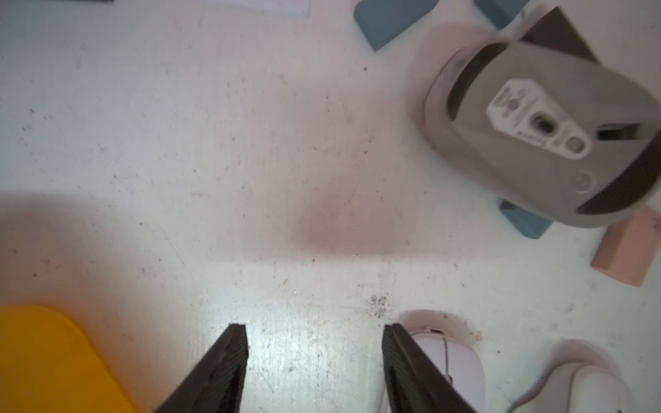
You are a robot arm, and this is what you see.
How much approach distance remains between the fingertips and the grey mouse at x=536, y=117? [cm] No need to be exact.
That'd be 6 centimetres.

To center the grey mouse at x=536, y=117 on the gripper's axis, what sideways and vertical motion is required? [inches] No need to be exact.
To center the grey mouse at x=536, y=117 on the tool axis, the gripper moves 4 inches to the right and 3 inches up.

